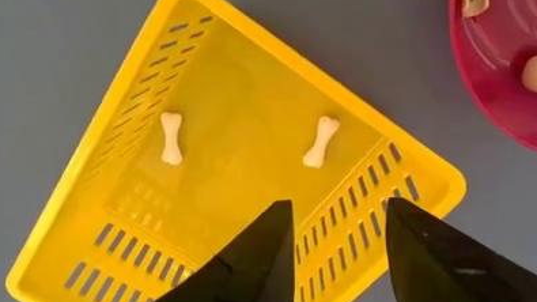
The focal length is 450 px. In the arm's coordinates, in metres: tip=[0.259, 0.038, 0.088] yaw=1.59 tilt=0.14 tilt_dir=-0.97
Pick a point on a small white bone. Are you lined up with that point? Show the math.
Small white bone: at (314, 158)
Spot straight below the gripper: (349, 104)
Offset right in the picture ≈ -0.014 m
Offset up in the picture ≈ -0.024 m
Picture right, in the arm's axes = (cos(yaw), sin(yaw)) = (cos(1.59), sin(1.59)) = (-0.019, 1.000)
Picture up, in the arm's axes = (-sin(yaw), cos(yaw)) = (-1.000, -0.019)
Move = offset right × picture right + offset up × picture up = -0.014 × (-0.019, 1.000) + (-0.024) × (-1.000, -0.019) = (0.024, -0.014) m
Goal = tip + move = (0.259, 0.038) + (0.024, -0.014) = (0.283, 0.024) m
Length of the move = √(0.024² + (-0.014)²) = 0.028 m
Lined up (within 0.02 m)? 0.028 ≥ 0.02, so no
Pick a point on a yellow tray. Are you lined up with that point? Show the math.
Yellow tray: at (142, 215)
Spot straight below the gripper: (349, 104)
Offset right in the picture ≈ -0.100 m
Offset up in the picture ≈ -0.061 m
Picture right, in the arm's axes = (cos(yaw), sin(yaw)) = (cos(1.59), sin(1.59)) = (-0.019, 1.000)
Picture up, in the arm's axes = (-sin(yaw), cos(yaw)) = (-1.000, -0.019)
Move = offset right × picture right + offset up × picture up = -0.100 × (-0.019, 1.000) + (-0.061) × (-1.000, -0.019) = (0.063, -0.099) m
Goal = tip + move = (0.259, 0.038) + (0.063, -0.099) = (0.322, -0.061) m
Length of the move = √(0.063² + (-0.099)²) = 0.117 m
Lined up (within 0.02 m)? 0.117 ≥ 0.02, so no
